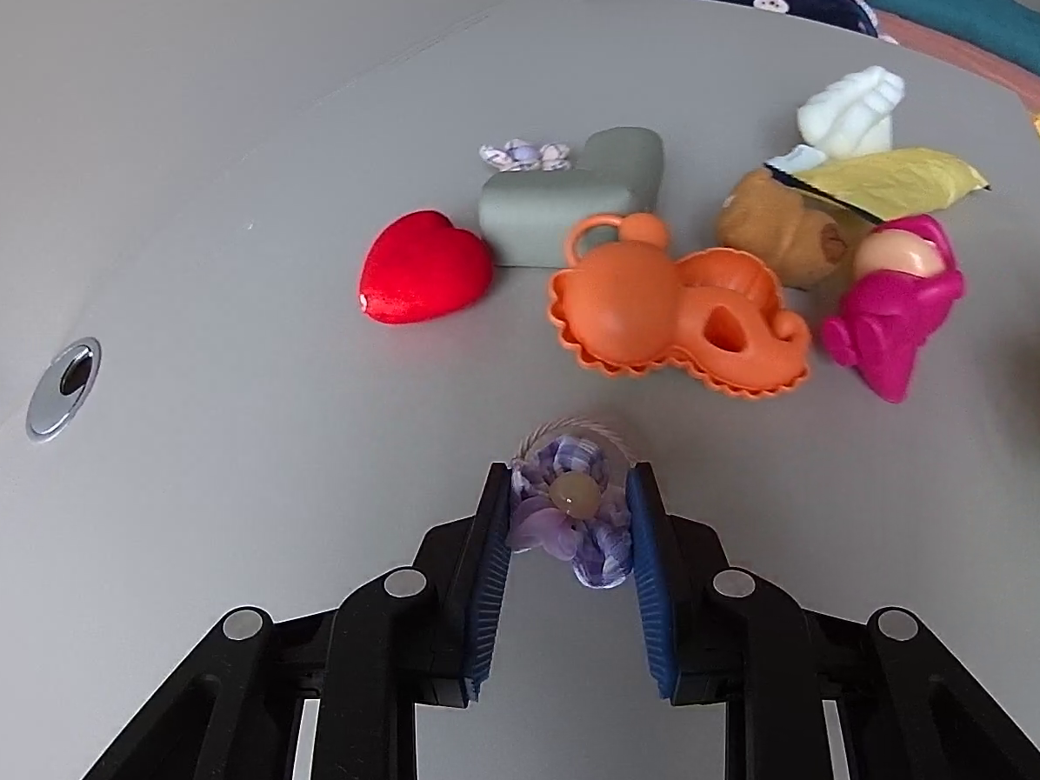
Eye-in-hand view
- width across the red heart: 4.6 cm
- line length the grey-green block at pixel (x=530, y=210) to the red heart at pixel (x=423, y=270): 4.0 cm
